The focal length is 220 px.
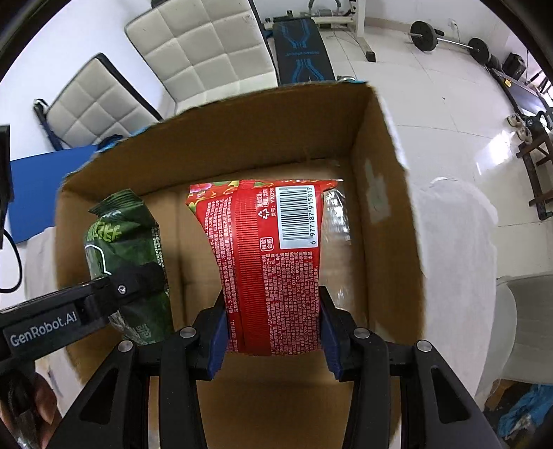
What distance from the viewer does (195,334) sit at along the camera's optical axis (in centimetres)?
7.2

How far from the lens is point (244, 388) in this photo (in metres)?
0.174

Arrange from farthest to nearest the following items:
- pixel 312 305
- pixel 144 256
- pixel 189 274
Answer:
pixel 189 274
pixel 144 256
pixel 312 305

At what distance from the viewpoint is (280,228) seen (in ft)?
0.305

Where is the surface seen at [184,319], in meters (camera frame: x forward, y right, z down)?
(0.200, -0.097, 0.099)

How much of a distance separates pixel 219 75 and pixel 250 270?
0.726 metres

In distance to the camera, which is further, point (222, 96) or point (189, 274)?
point (222, 96)

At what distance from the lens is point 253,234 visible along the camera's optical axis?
9.4 cm

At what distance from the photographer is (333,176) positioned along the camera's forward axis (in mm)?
186

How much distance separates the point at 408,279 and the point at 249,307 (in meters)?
0.077

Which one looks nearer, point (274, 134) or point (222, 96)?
point (274, 134)

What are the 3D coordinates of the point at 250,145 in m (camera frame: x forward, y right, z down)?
(0.162, -0.020, -0.062)

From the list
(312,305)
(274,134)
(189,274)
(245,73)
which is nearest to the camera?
(312,305)

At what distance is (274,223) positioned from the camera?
93 millimetres

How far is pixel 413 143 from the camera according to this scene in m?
0.842

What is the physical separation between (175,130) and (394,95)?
4.038 feet

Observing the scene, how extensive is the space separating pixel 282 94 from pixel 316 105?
0.023 metres

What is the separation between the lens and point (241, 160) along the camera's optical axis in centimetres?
18.3

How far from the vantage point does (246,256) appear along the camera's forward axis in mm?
93

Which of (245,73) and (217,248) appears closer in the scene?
(217,248)

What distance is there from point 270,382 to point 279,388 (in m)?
0.012

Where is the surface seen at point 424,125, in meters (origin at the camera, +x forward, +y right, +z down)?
(0.846, 0.758, -0.522)

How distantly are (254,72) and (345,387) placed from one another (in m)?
0.788
